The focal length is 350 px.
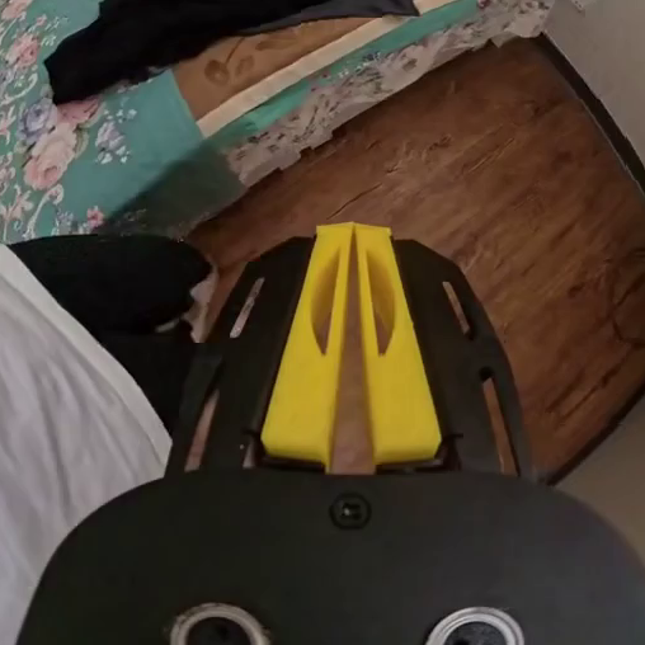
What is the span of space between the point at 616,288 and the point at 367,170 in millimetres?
1464

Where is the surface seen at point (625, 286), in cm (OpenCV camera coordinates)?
(161.2, -9.6, 147.7)

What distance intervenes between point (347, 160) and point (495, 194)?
722 mm

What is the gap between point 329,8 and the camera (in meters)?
0.702

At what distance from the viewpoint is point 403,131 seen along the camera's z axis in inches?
56.26

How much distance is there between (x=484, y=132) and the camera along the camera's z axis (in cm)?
141.0

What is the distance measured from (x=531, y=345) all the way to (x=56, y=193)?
6.485 feet

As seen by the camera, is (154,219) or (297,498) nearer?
(297,498)

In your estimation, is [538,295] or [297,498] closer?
[297,498]

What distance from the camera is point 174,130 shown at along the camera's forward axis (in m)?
0.782

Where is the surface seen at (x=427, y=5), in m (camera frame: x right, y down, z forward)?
(0.290, -0.865, 0.693)

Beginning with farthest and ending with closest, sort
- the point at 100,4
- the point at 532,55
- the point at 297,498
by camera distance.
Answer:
the point at 532,55, the point at 100,4, the point at 297,498

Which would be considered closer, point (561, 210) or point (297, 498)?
point (297, 498)

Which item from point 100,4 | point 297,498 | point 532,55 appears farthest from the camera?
point 532,55

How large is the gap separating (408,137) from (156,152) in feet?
3.700

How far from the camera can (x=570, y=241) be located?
4.801ft

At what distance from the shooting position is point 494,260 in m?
1.501

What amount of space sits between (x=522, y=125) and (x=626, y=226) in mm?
822

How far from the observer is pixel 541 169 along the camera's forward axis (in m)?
1.418

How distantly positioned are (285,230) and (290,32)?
0.839 m

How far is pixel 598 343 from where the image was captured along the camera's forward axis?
5.022ft

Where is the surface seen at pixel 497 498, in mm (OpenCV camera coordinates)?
(27, 30, 52)

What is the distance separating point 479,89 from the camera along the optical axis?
137.9cm
